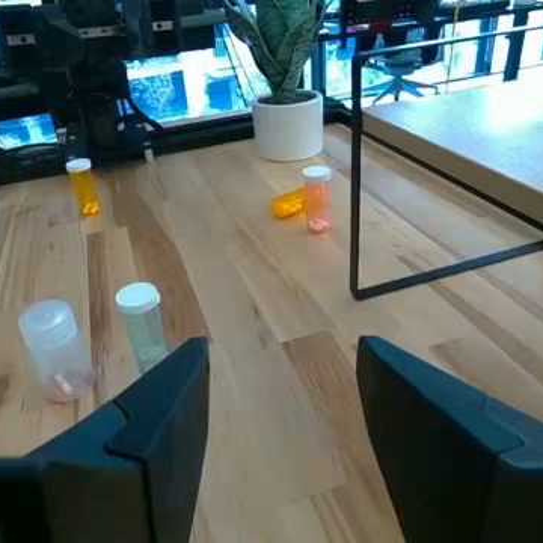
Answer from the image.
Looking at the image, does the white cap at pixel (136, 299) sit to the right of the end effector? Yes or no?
no

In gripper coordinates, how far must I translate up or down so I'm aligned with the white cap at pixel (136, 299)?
The gripper should go 2.8 inches down.

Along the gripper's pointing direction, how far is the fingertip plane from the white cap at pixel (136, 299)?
7.5 inches more.

